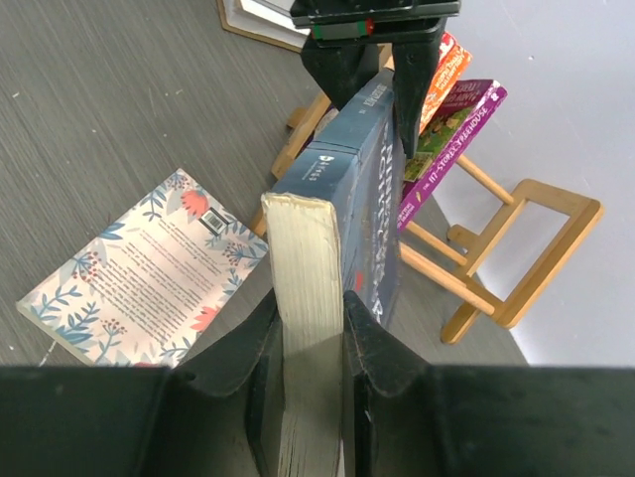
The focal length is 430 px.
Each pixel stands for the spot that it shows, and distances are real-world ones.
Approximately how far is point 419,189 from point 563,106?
31.3 centimetres

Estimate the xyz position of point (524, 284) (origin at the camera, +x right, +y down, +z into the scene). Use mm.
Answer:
(276, 62, 568)

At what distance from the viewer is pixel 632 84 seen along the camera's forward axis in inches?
21.55

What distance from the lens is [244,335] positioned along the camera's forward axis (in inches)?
3.86

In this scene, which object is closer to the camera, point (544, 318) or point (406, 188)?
point (406, 188)

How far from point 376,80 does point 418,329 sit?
1.492 ft

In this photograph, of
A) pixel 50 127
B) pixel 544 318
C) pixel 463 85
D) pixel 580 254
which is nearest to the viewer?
pixel 50 127

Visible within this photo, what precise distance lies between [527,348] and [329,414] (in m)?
0.786

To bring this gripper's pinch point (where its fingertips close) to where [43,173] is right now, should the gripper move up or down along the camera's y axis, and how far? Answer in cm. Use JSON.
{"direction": "up", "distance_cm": 7.9}

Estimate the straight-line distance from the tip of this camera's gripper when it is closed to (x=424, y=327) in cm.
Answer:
51.9

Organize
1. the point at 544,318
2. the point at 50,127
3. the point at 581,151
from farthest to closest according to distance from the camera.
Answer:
1. the point at 544,318
2. the point at 581,151
3. the point at 50,127

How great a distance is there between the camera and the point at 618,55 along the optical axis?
545 mm

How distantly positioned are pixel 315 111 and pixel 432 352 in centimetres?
37.6

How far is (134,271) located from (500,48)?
58.5 centimetres

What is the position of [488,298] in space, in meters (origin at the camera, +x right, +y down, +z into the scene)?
(0.243, 0.085, 0.604)

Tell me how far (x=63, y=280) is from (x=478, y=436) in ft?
1.274

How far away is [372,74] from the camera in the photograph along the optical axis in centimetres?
24.5

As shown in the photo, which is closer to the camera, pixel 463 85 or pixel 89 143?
pixel 89 143

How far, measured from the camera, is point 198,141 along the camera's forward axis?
50.4 cm

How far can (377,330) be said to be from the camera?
0.101 metres

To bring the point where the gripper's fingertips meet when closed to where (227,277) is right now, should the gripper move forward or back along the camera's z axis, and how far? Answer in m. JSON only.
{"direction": "forward", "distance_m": 0.285}

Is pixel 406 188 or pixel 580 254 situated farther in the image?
pixel 580 254

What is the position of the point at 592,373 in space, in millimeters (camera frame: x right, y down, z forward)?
(22, 11, 33)

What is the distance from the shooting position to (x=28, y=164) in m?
0.386

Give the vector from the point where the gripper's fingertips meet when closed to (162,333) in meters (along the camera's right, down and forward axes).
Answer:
(-0.135, 0.064, 0.230)

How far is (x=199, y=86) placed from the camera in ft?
1.750

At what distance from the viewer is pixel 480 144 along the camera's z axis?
701mm
